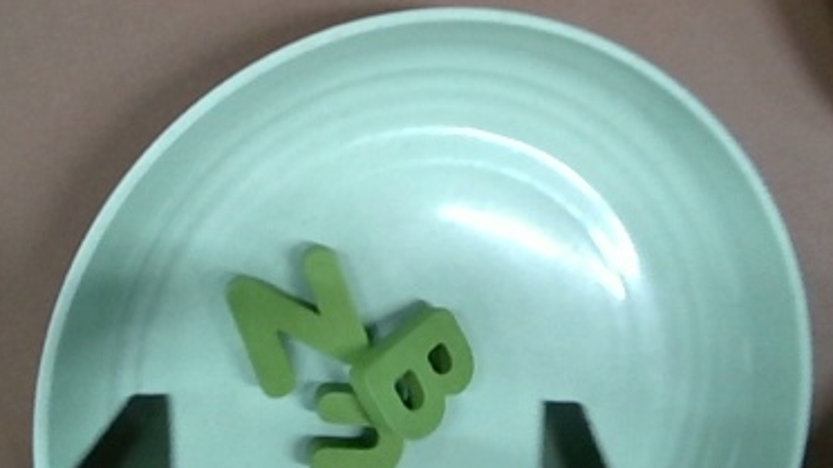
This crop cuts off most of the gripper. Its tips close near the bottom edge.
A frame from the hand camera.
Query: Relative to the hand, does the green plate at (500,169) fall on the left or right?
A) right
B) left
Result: A
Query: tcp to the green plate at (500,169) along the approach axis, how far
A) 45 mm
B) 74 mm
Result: B
